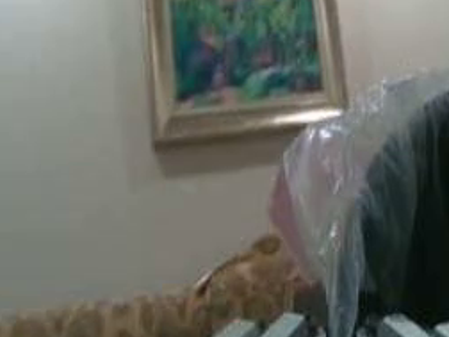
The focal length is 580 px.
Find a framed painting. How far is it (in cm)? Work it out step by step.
Pixel: (246, 29)
Edges: (148, 38), (337, 25)
Size in the image = sqrt((337 - 148)^2 + (38 - 25)^2) = 189 px
Physical size ≈ 76.4 cm
Depth = focal length * physical size / size in the image = 580 * 76.4 / 189 = 234.5 cm
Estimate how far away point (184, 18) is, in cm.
226.5
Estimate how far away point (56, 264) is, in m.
1.974
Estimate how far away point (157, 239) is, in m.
2.090
